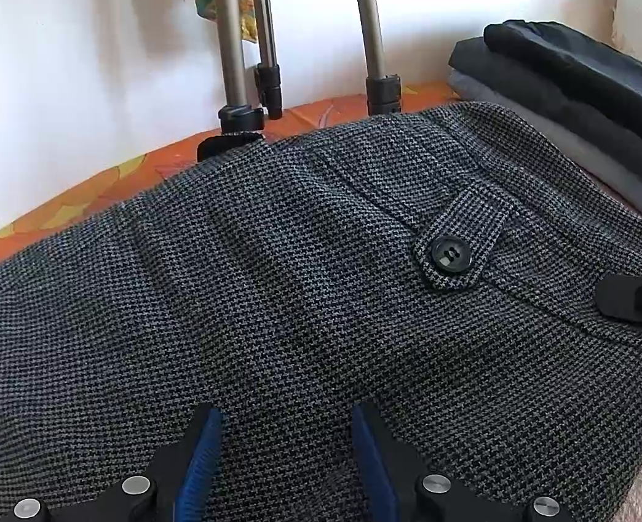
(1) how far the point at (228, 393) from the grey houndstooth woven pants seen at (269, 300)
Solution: around 3.5 cm
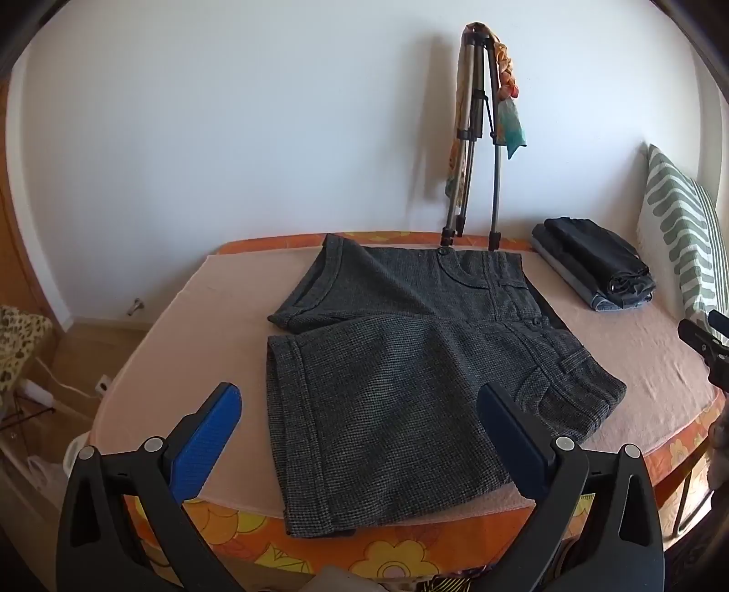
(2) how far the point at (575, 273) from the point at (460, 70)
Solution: around 46.1 cm
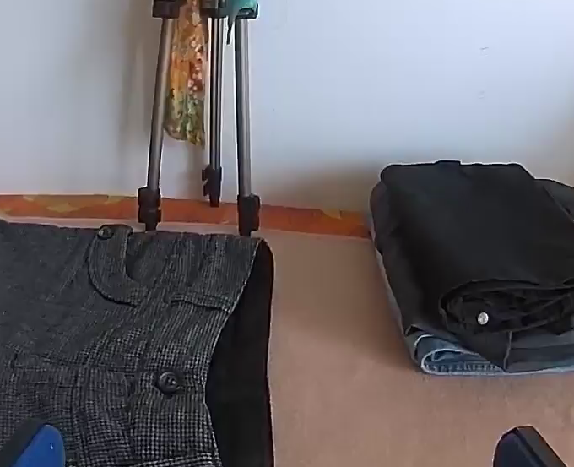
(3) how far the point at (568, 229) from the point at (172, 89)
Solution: around 43.3 cm
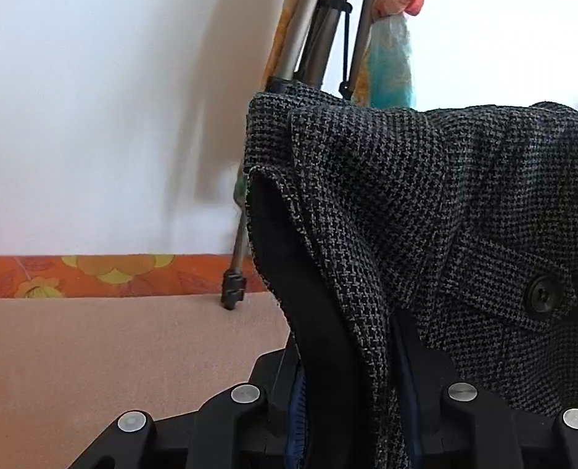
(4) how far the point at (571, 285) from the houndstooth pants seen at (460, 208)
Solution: around 6.5 cm
